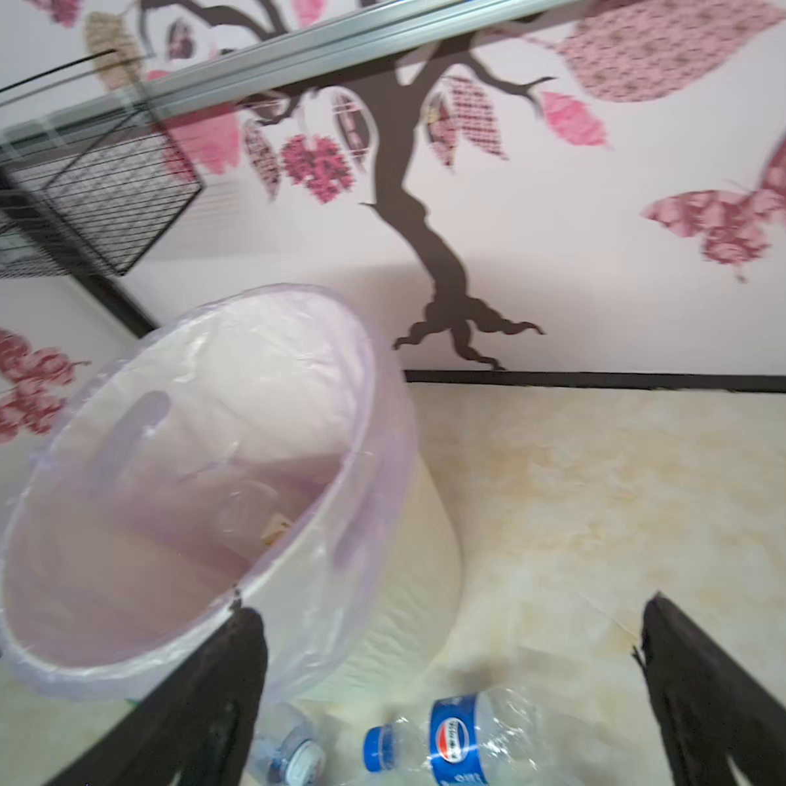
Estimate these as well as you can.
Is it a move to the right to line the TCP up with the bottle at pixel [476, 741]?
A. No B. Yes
B
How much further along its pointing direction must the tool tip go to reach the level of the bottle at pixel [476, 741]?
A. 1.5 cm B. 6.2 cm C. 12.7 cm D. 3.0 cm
C
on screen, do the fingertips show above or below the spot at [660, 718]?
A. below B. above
B
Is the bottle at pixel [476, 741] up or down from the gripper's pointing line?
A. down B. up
A
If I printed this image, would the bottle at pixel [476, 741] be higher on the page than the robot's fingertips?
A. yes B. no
B
